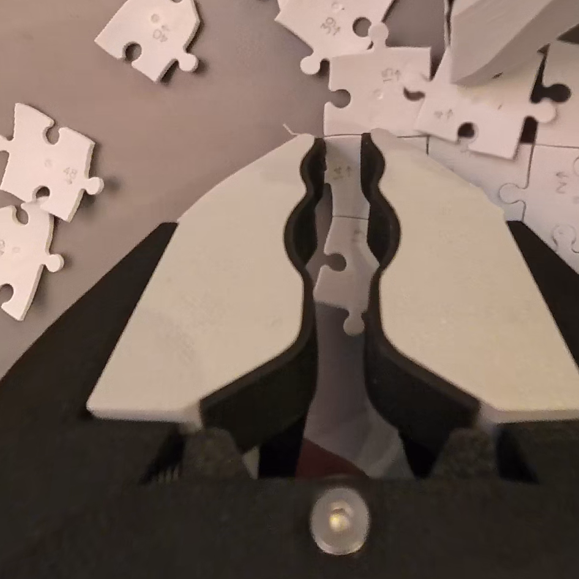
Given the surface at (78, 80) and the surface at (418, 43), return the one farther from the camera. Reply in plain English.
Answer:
The surface at (78, 80) is further away.
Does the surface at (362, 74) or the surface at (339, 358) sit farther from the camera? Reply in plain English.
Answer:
The surface at (339, 358), it's more distant.
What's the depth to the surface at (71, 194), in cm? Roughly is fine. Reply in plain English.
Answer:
16 centimeters, roughly.
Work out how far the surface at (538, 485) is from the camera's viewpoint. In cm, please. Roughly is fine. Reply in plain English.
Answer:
The camera is 6 centimeters from the surface at (538, 485).
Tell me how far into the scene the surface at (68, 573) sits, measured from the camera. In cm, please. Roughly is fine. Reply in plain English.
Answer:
Roughly 6 centimeters.
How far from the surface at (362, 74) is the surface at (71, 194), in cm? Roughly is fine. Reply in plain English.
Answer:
Somewhere around 10 centimeters.
